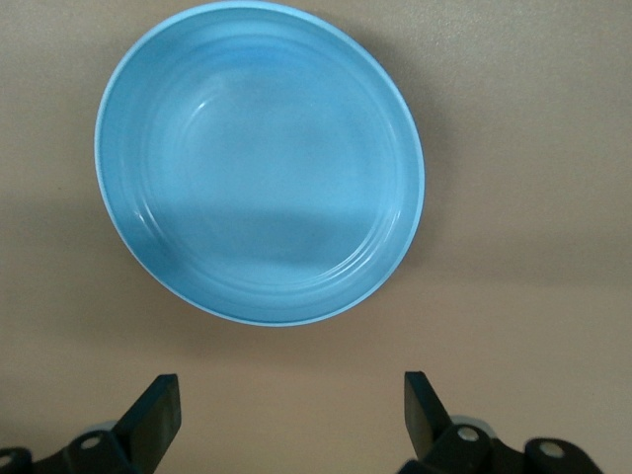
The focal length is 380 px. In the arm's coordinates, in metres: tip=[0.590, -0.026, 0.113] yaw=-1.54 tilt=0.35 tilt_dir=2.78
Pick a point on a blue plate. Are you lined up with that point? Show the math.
Blue plate: pixel (258, 163)
Spot straight below the gripper: (322, 257)
Error right in the picture ≈ -0.041 m
Error up in the picture ≈ 0.064 m
Picture right, in the arm's axes = (cos(yaw), sin(yaw)) = (cos(-1.54), sin(-1.54)) = (0.031, -1.000)
Picture up, in the arm's axes = (-sin(yaw), cos(yaw)) = (1.000, 0.031)
Move = error right × picture right + error up × picture up = -0.041 × (0.031, -1.000) + 0.064 × (1.000, 0.031) = (0.063, 0.043) m
New position = tip + move = (0.590, -0.026) + (0.063, 0.043) = (0.653, 0.017) m
Length of the move = √(0.063² + 0.043²) = 0.076 m
Lined up (within 0.02 m)? 0.076 ≥ 0.02, so no
